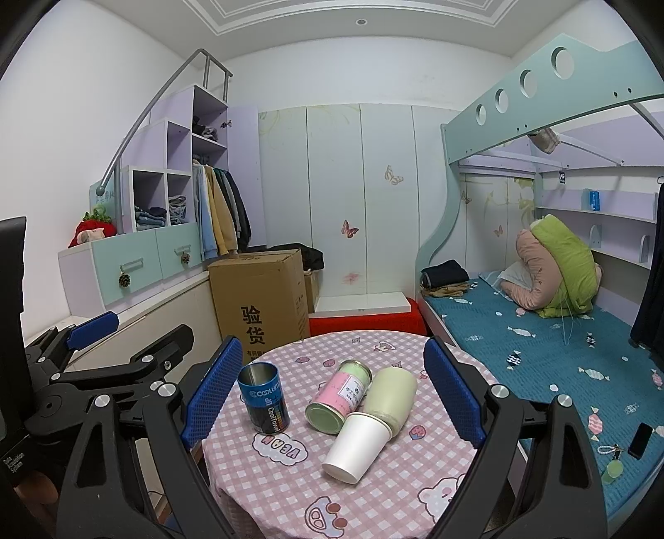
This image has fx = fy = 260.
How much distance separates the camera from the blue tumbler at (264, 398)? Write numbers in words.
One foot.
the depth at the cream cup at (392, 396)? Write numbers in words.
One foot.
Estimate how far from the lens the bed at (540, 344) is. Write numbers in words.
Three feet.
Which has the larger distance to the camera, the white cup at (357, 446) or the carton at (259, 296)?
The carton.
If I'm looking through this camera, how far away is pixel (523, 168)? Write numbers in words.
Five feet.
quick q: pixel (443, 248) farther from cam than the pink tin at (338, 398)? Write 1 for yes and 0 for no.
1
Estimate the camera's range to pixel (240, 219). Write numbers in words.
Five feet.
